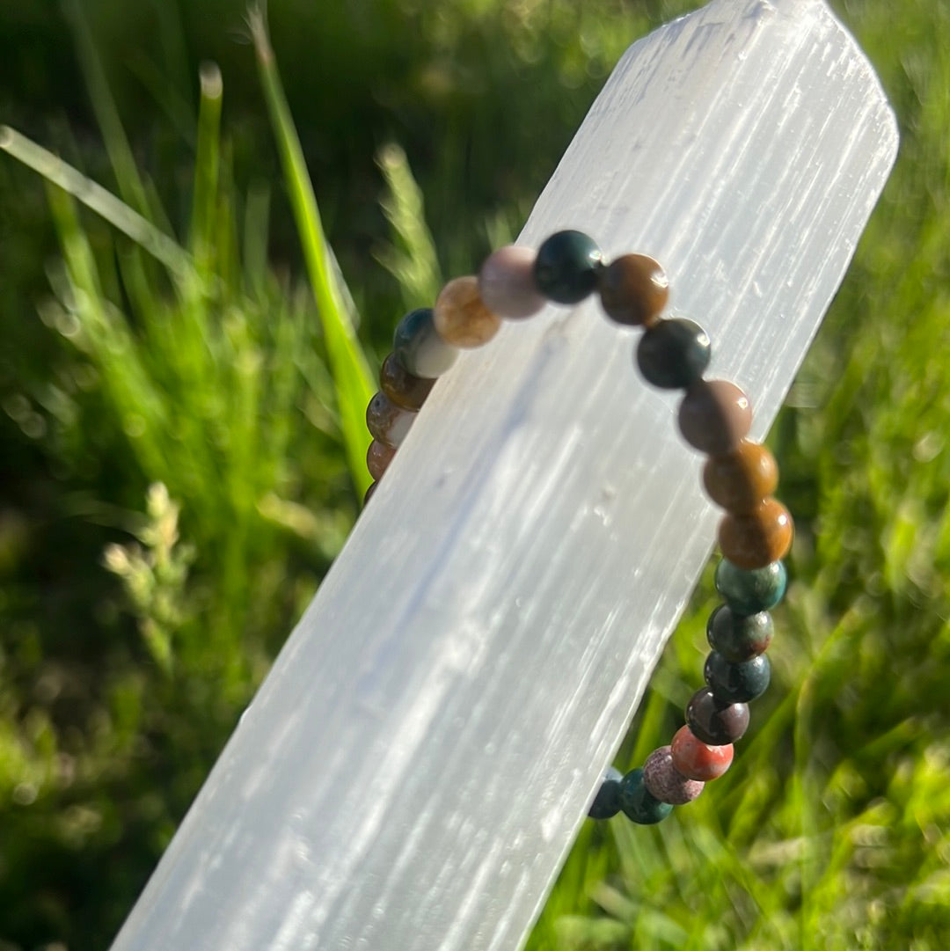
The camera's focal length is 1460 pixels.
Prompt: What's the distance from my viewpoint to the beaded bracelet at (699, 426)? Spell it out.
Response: One hundred fifty-six millimetres.

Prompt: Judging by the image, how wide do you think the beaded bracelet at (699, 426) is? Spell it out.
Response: Fifty-nine millimetres.

